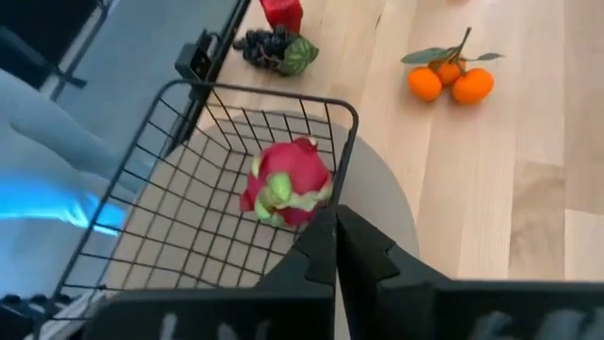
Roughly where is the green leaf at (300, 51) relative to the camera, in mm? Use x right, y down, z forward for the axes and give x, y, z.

(0, -157, 402)

